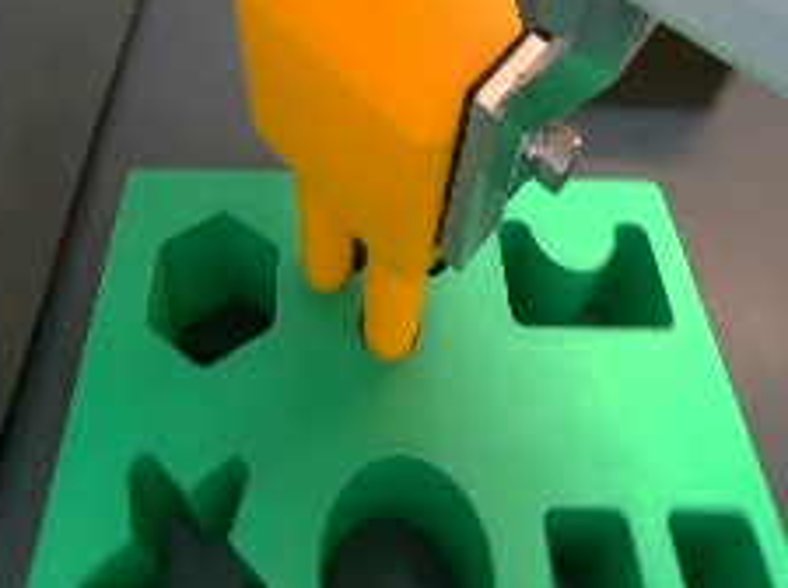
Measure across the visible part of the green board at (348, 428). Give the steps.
Physical span ≈ 22.8 cm
Edge pixels: (68, 428), (744, 428)
Span in the image = 744 - 68 = 676 px
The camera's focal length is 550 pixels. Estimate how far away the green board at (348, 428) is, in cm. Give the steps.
Distance = focal length · physical span / span in the image = 550 · 22.8 / 676 = 18.6 cm
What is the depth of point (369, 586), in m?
0.205
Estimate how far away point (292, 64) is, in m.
0.130
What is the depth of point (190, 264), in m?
0.234
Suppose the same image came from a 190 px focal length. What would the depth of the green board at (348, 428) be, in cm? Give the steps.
Distance = focal length · physical span / span in the image = 190 · 22.8 / 676 = 6.4 cm
